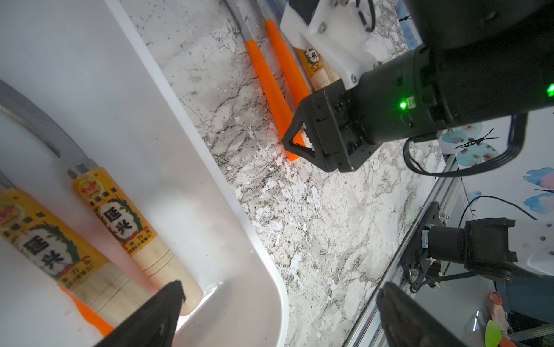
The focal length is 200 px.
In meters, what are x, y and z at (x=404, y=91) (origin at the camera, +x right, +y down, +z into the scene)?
(0.088, -0.052, 0.138)

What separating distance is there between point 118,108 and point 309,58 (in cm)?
23.8

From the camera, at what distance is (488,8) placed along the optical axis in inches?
3.56

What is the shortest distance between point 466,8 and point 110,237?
258 mm

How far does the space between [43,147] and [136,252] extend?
0.098 m

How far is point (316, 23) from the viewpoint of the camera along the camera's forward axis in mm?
153

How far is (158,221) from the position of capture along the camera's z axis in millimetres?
179

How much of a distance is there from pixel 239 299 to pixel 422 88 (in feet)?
0.761

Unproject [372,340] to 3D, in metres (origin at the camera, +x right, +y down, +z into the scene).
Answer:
(0.153, 0.251, 0.317)

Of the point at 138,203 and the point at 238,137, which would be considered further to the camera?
the point at 238,137

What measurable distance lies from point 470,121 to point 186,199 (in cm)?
22.5

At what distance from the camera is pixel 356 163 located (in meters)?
0.171

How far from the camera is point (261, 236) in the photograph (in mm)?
235

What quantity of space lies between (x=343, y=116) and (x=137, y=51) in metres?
0.147

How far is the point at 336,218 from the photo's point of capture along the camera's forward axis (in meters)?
0.307

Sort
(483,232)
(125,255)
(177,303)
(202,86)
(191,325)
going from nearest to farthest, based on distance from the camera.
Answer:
1. (177,303)
2. (125,255)
3. (191,325)
4. (202,86)
5. (483,232)

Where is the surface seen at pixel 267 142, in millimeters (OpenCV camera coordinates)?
(-11, -36, 253)

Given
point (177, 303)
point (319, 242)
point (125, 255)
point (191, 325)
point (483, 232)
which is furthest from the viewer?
point (483, 232)

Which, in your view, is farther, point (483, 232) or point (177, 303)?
point (483, 232)

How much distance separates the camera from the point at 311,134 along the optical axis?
0.187 m

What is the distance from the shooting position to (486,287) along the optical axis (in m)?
0.606

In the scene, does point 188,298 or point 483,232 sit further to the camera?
point 483,232

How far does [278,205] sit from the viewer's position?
25.3 centimetres
